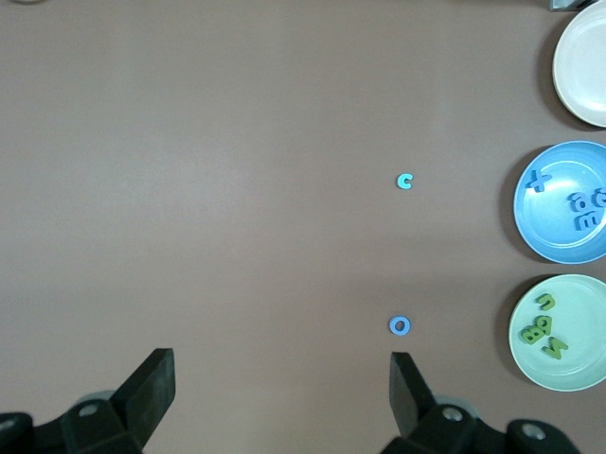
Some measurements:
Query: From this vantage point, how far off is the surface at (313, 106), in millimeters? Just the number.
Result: 597
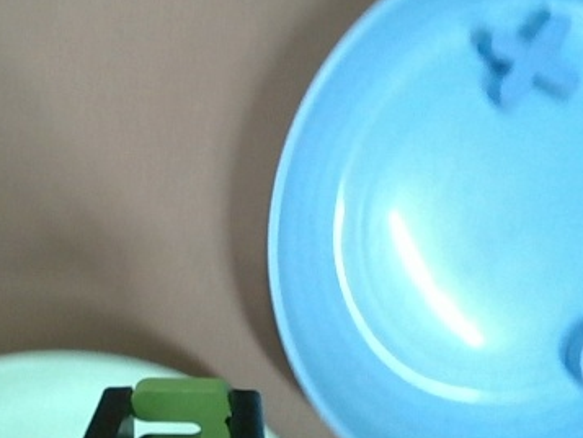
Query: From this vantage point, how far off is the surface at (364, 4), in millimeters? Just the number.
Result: 226
